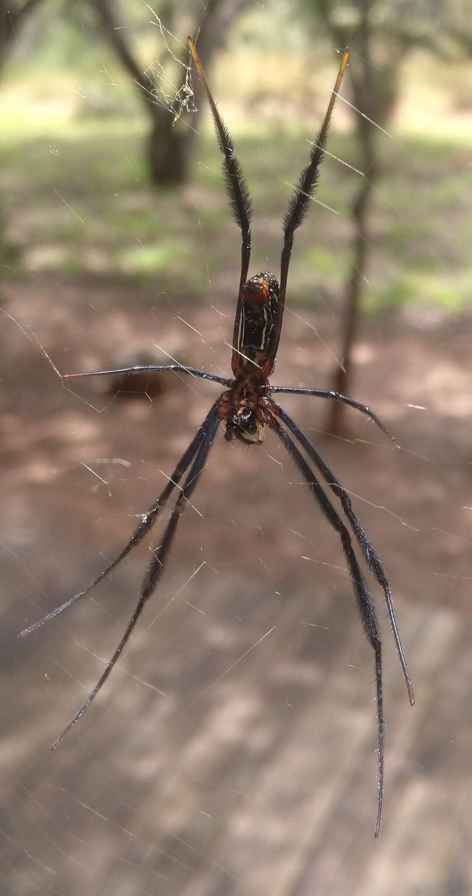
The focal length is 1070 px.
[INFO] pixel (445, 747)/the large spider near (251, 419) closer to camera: large spider near (251, 419)
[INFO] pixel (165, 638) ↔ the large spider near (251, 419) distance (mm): 60
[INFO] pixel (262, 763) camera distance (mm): 198
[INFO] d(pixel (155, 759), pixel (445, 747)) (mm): 56
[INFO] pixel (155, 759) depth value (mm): 191
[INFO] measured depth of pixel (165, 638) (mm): 197
